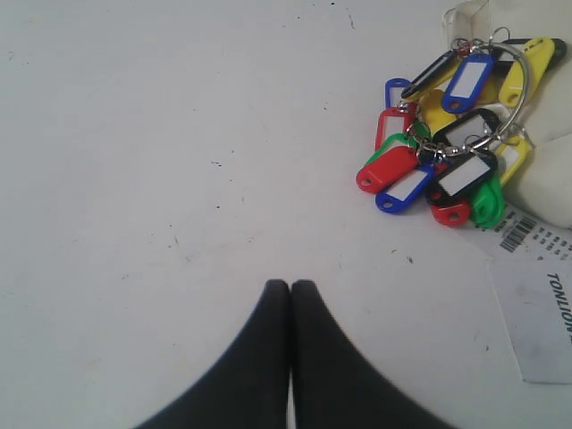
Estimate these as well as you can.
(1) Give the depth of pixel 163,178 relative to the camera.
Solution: 311 millimeters
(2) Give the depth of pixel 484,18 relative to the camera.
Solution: 359 millimeters
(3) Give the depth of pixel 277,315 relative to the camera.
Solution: 95 millimeters
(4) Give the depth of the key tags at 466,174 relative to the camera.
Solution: 274 millimeters
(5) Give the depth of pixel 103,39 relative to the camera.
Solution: 452 millimeters
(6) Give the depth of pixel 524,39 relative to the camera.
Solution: 298 millimeters
